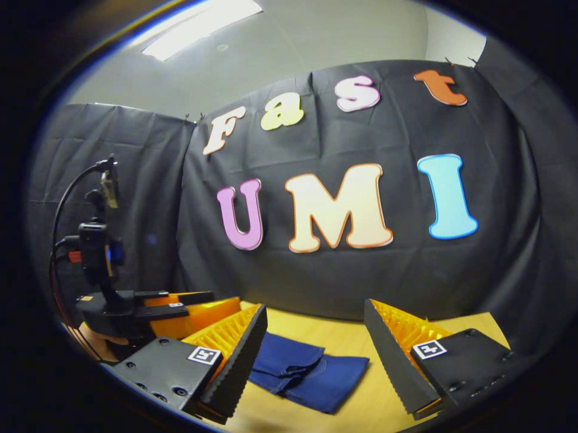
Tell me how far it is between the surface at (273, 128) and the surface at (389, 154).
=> 49.9 centimeters
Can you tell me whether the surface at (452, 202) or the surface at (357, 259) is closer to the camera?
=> The surface at (452, 202)
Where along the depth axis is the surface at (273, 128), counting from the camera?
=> 75.4 centimeters
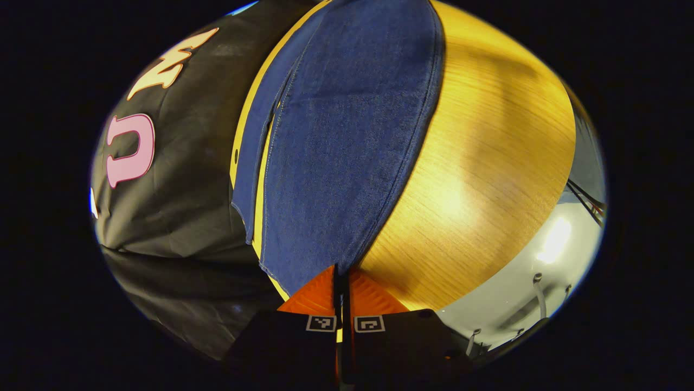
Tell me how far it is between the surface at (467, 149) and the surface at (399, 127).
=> 4.5 centimeters
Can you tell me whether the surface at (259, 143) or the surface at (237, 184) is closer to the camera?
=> The surface at (259, 143)
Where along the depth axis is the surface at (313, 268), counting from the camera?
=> 17.8 centimeters
